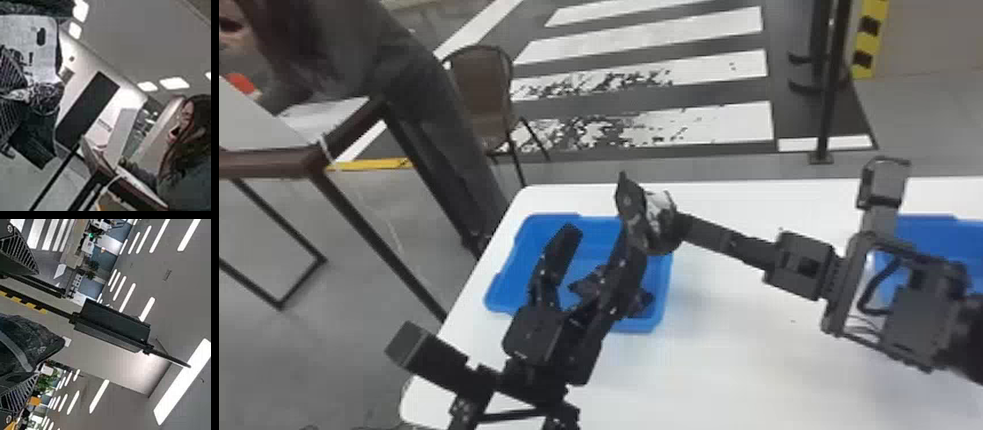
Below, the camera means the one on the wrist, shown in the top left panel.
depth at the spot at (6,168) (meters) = 4.36
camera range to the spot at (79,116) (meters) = 7.68
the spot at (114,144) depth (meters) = 1.45
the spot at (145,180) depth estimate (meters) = 1.57
